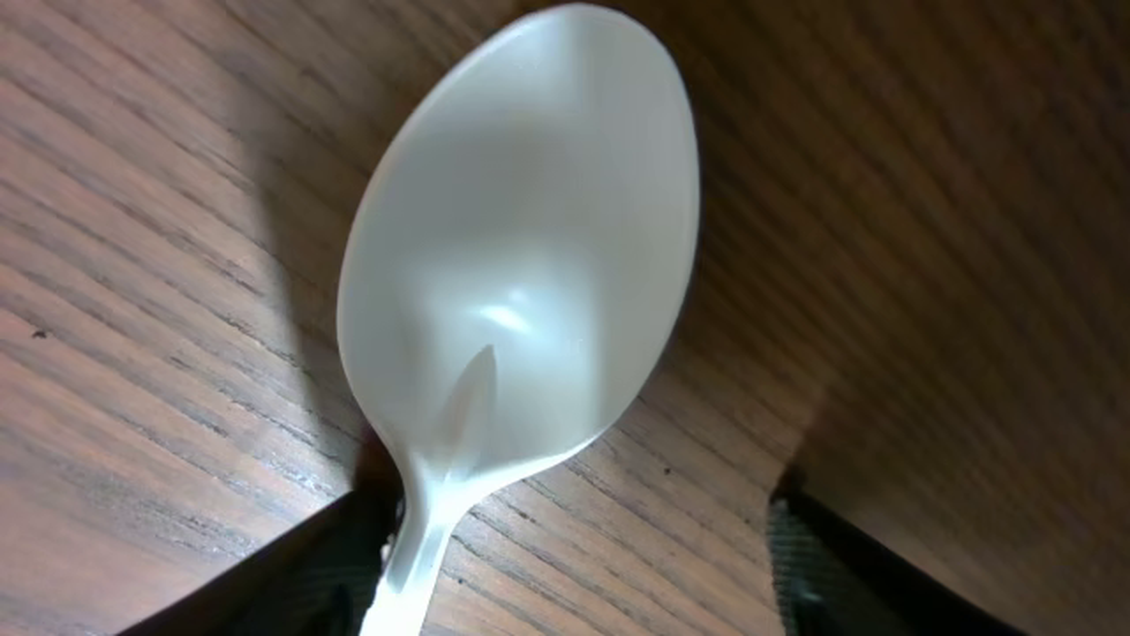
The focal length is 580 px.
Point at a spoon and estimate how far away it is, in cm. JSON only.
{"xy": [519, 253], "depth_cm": 7.1}
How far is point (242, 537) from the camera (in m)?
0.098
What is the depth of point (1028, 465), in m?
0.091
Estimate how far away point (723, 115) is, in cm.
6.7
